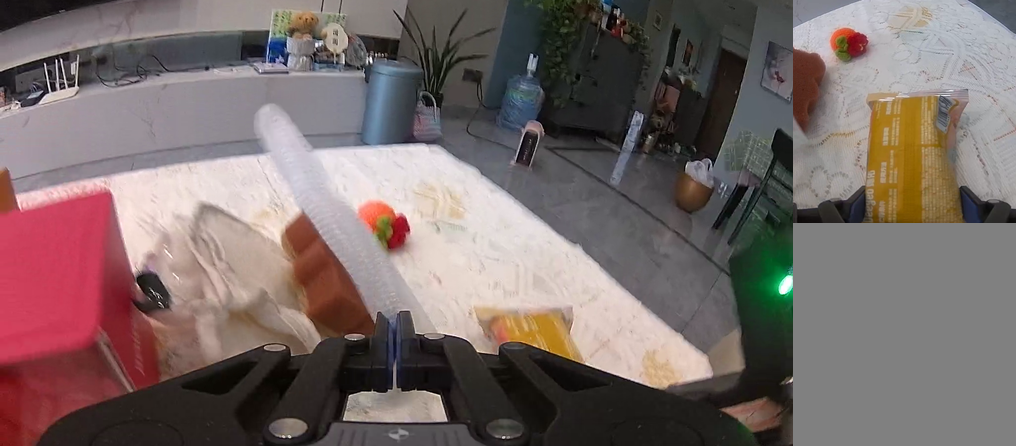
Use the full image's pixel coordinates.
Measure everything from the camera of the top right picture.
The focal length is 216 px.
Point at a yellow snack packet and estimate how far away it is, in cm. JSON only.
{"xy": [915, 153], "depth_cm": 12.2}
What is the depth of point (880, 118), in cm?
13.7
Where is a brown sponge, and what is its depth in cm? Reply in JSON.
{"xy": [799, 81], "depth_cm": 20.6}
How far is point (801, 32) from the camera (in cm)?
37.3
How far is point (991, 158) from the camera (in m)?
0.175
